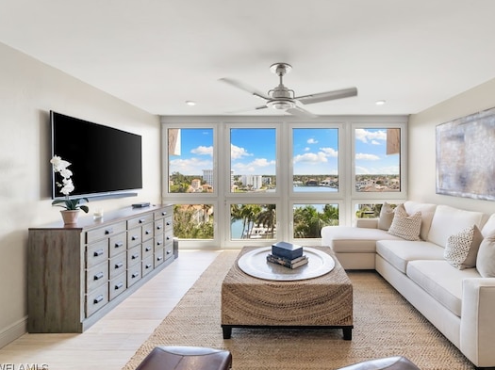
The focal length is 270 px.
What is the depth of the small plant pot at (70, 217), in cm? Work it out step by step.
Edges: (60, 212), (79, 212)
Actual size ~ 17.2 cm
Size in the image = 79 - 60 = 19 px
Depth = focal length * actual size / size in the image = 270 * 17.2 / 19 = 244.4 cm
